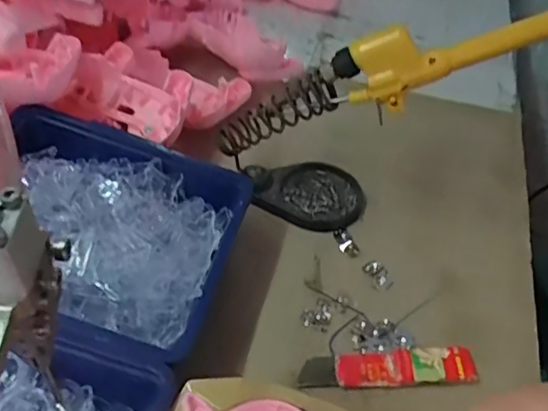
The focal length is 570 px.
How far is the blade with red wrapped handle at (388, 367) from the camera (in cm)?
34.3
